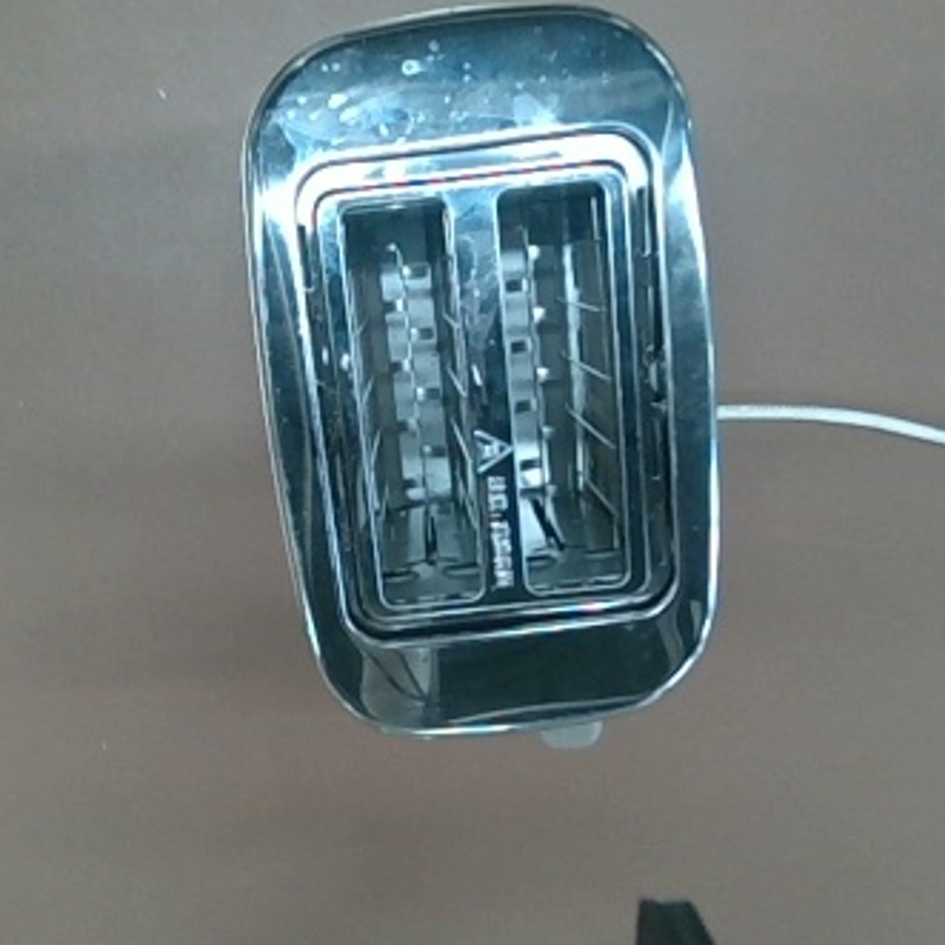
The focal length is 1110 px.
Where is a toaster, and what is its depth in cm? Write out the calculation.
Position in the image: (475, 489)
Opposite edges: (453, 13), (521, 727)
Span in pixels = √((521 - 453)² + (727 - 13)²) = 717 px
Actual span ≈ 24.7 cm
Distance from the camera = focal length × actual span / span in pixels = 1110 × 24.7 / 717 = 38.2 cm
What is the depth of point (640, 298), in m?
0.37
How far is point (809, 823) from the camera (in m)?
0.62
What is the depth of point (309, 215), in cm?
36.6
